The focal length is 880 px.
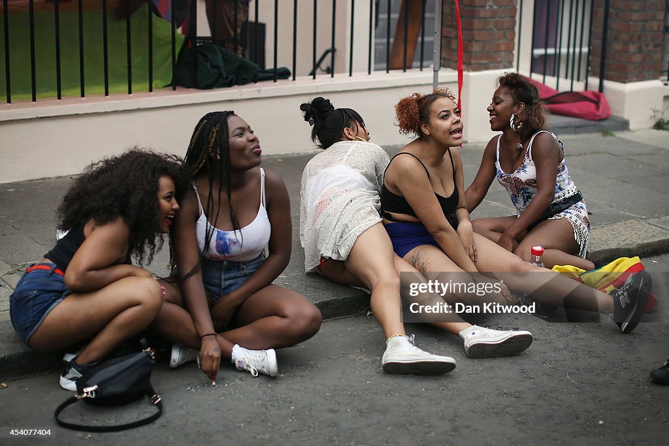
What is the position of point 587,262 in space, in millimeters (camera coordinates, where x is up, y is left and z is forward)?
(-226, -1459, 5059)

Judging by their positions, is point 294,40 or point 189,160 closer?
point 189,160

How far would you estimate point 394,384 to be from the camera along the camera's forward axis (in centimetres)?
396

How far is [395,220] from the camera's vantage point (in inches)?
191

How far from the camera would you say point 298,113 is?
26.3 ft

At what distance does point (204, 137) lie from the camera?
4.06 meters

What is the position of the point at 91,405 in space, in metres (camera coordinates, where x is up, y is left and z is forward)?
(-0.76, 1.01, 3.65)

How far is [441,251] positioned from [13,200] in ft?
10.9

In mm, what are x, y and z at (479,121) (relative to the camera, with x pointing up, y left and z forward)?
(1035, -1469, 8891)

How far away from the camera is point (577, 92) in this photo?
9.73m

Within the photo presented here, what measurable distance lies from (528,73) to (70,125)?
5752 millimetres

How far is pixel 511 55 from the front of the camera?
895 centimetres

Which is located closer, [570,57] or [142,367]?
[142,367]

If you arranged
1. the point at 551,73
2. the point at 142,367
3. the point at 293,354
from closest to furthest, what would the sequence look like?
the point at 142,367 → the point at 293,354 → the point at 551,73

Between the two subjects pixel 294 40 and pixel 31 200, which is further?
pixel 294 40

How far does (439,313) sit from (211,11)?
494 centimetres

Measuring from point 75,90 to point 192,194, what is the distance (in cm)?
385

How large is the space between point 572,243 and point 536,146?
617mm

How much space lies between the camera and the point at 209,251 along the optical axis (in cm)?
408

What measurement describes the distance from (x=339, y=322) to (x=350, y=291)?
7.9 inches

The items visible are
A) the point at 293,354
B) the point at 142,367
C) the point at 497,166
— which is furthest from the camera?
the point at 497,166

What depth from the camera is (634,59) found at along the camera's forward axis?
31.3 ft

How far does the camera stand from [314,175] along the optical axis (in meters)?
5.04
